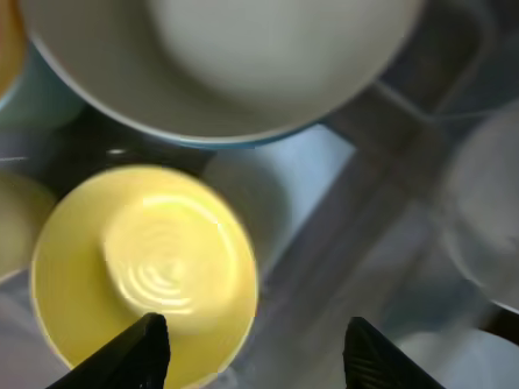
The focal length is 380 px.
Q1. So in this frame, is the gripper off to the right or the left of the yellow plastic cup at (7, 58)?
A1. Right.

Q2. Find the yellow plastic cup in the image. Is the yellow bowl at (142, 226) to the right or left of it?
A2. Right.

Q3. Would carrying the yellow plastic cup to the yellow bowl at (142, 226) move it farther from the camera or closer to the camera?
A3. Farther.

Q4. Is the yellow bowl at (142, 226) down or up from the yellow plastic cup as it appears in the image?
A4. Down.

